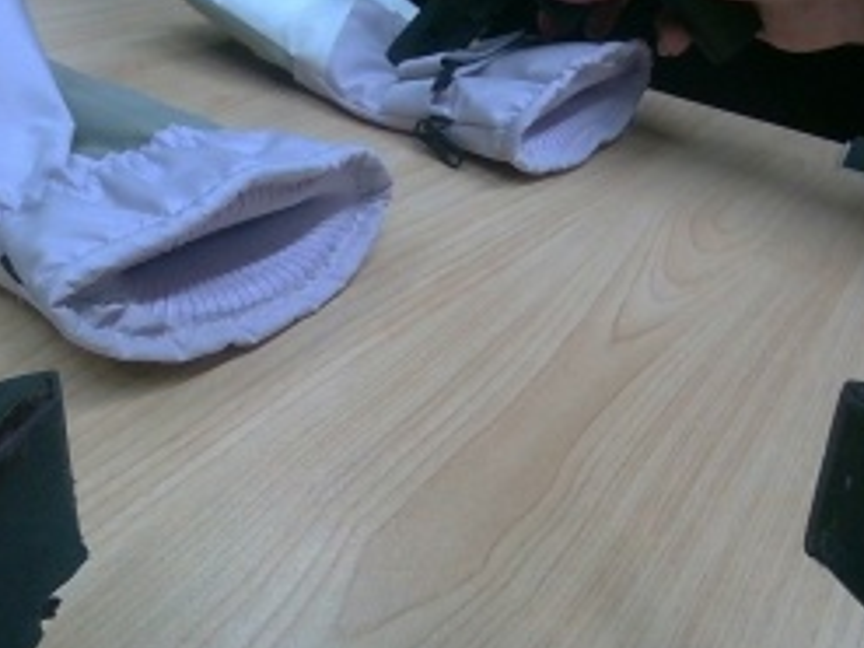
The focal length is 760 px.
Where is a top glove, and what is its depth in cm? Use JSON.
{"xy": [526, 106], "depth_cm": 29.6}
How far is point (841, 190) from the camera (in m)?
0.331
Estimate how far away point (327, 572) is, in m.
0.154
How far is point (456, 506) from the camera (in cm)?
17.1
